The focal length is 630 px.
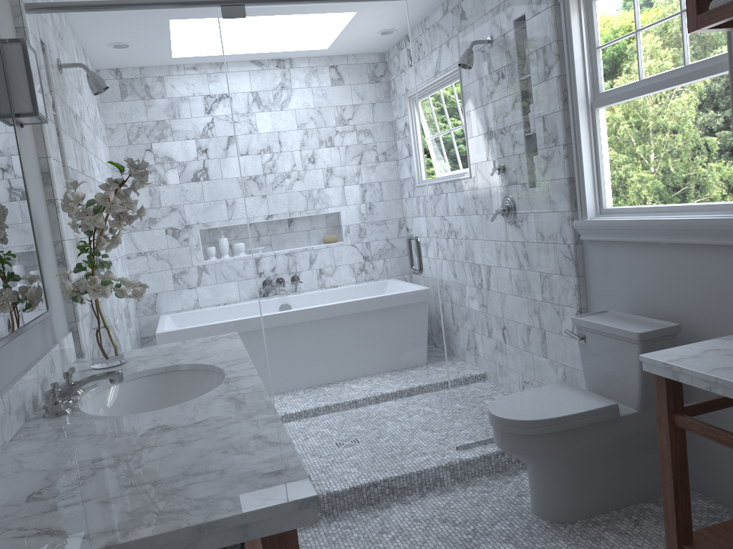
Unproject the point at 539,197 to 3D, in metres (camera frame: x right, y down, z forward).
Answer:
(1.61, -0.72, 5.92)

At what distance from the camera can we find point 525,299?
226 inches

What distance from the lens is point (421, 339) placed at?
6148 millimetres

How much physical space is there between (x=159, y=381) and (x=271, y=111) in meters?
5.66

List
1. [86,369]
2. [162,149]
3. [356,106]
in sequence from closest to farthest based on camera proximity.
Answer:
[86,369] → [162,149] → [356,106]

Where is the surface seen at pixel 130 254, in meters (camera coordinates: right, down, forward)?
(-2.50, -0.22, 6.72)

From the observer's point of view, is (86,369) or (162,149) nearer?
(86,369)

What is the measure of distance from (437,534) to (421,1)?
6.17 m

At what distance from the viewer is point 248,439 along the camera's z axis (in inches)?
52.4

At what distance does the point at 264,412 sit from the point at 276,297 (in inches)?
201

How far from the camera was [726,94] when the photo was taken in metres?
12.6

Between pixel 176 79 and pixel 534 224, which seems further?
pixel 176 79

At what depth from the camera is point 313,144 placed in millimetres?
7224

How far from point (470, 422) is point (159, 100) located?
497 centimetres

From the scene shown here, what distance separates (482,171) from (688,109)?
895 centimetres

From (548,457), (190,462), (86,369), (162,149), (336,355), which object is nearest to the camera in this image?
(190,462)

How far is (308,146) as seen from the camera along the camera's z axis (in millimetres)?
7203

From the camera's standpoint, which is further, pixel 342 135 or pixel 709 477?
pixel 342 135

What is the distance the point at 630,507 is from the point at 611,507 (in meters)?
0.08

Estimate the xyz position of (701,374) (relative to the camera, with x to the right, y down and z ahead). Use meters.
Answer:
(0.92, 0.28, 1.74)

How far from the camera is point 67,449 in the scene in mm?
1406

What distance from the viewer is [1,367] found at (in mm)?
1609

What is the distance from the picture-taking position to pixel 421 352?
613 centimetres
